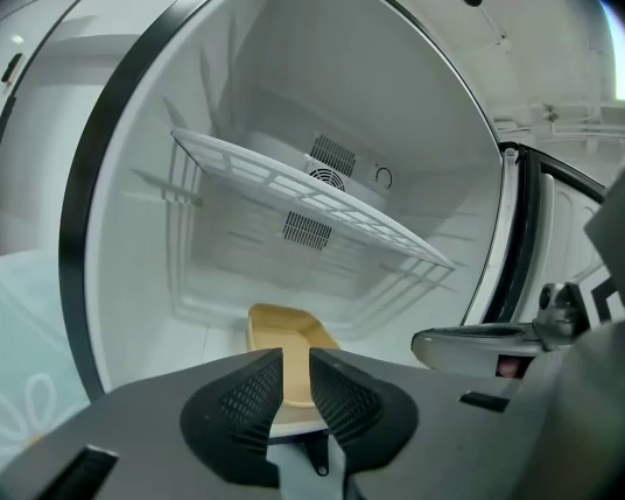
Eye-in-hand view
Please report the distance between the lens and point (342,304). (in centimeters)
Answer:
Roughly 37cm from the viewpoint.
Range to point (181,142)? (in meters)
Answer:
It's about 0.09m away.
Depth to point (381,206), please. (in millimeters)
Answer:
Looks like 355mm.
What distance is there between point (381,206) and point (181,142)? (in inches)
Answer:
It's about 14in.
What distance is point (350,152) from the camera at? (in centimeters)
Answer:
31cm, roughly.
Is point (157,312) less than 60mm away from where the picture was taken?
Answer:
No
